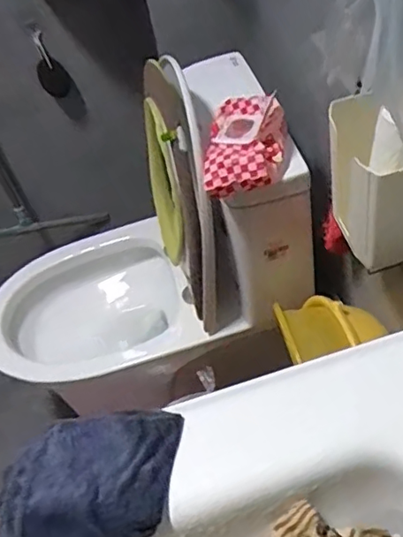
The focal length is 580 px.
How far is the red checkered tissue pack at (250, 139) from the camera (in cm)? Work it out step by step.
Opposite edges: (245, 96), (245, 191)
Physical size ≈ 14.7 cm
Size in pixels = 191 - 96 = 95 px
Distance = focal length × physical size / size in pixels = 580 × 14.7 / 95 = 89.7 cm
